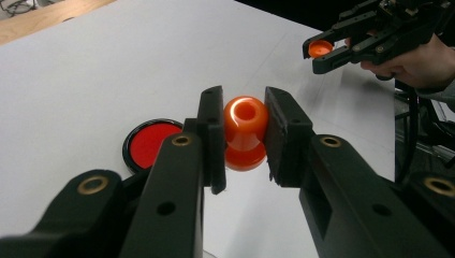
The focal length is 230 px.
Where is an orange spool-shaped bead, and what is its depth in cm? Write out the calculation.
Location: (245, 110)
Edge pixels: (246, 96), (246, 170)
Size in the image = 170 - 96 = 74 px
Actual size ~ 3.4 cm
Distance = focal length * actual size / size in the image = 230 * 3.4 / 74 = 10.6 cm
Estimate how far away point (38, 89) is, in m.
0.256
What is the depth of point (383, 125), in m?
0.306
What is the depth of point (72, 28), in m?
0.345
